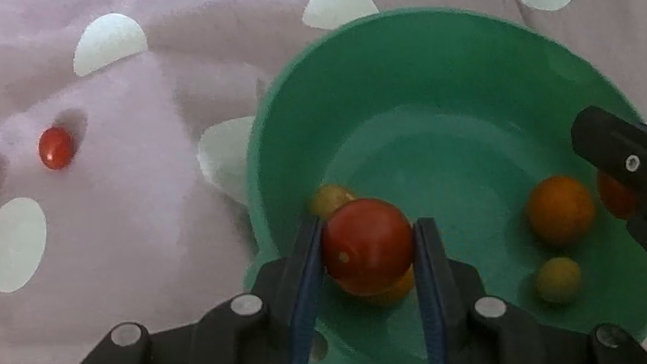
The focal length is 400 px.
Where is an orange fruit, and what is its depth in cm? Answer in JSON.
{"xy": [559, 210], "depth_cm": 19.9}
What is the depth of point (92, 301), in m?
0.17
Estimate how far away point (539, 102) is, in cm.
23.9
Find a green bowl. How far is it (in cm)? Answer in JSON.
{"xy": [437, 66], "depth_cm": 24.4}
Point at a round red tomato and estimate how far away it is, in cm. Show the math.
Position in the image: (368, 244)
Opposite edges: (367, 198), (367, 295)
Size in the image = 295 - 198 = 97 px
Physical size ≈ 2.9 cm
Depth = focal length * physical size / size in the image = 400 * 2.9 / 97 = 12.0 cm
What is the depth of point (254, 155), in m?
0.15
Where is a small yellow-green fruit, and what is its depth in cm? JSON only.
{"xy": [558, 280], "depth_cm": 18.7}
